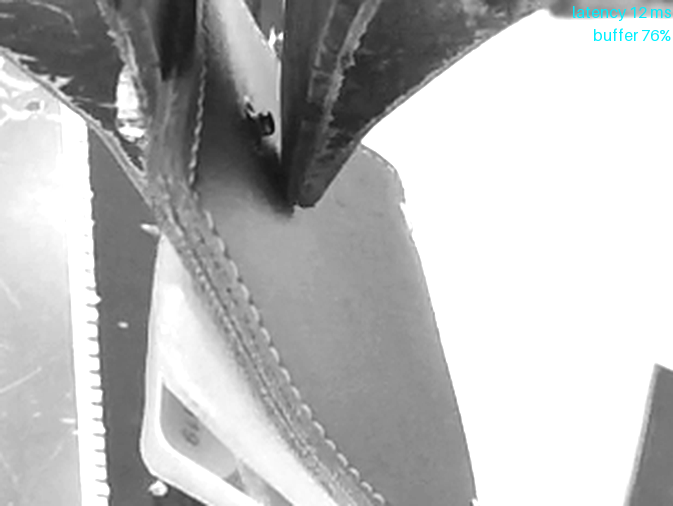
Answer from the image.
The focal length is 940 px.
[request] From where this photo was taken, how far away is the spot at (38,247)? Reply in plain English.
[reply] 546 mm.
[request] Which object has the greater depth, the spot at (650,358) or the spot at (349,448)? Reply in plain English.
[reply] the spot at (650,358)
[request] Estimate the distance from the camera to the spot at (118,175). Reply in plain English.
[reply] Somewhere near 530 mm.
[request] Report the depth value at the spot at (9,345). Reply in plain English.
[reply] The depth is 566 mm.
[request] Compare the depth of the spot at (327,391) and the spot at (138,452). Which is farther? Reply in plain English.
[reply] The more distant is the spot at (138,452).
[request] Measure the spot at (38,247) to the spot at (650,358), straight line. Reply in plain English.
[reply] They're about 355 mm apart.
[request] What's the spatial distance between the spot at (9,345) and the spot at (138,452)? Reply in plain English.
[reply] They're about 105 mm apart.
